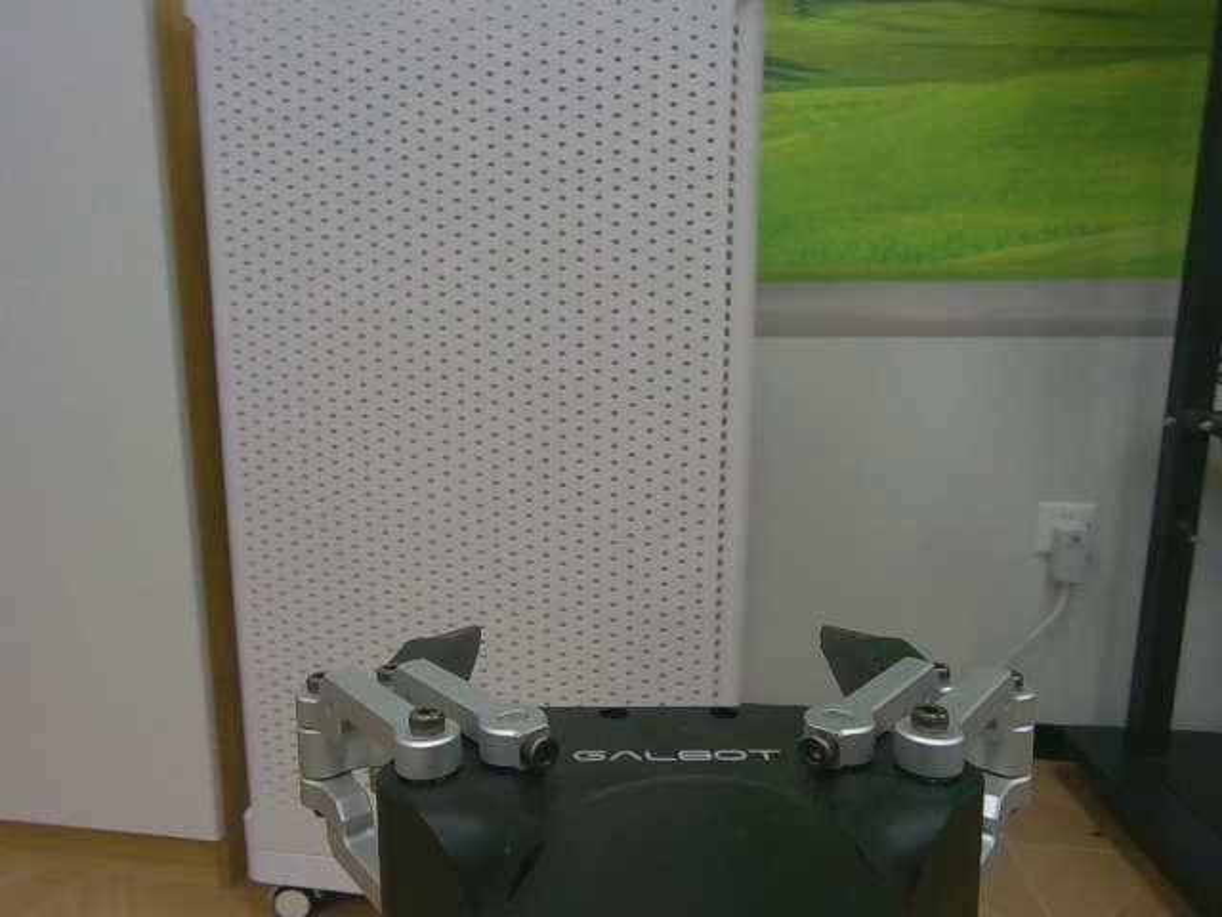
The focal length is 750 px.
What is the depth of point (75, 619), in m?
0.882
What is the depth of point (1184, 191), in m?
1.079
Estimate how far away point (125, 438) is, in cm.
83.3
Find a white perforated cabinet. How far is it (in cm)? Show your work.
Pixel: (468, 402)
Edges: (224, 437), (747, 437)
Apparent span = 747 - 224 = 523 px
Real span: about 54.4 cm
Distance = focal length * real span / apparent span = 750 * 54.4 / 523 = 78.0 cm
